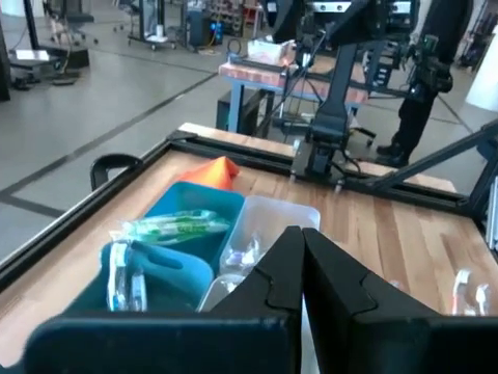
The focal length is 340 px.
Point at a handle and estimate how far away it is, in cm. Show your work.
Pixel: (112, 161)
Endpoints: (90, 177), (130, 155)
Apparent size = sqrt((130 - 90)^2 + (177 - 155)^2) = 46 px
Real size: about 8.8 cm
Depth = focal length * real size / apparent size = 340 * 8.8 / 46 = 65.0 cm
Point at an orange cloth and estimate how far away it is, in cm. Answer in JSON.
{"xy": [216, 172], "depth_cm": 63.2}
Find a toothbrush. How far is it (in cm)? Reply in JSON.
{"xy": [465, 273], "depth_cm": 56.5}
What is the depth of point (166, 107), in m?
3.505
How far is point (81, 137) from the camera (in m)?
2.667
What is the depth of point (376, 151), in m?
3.128
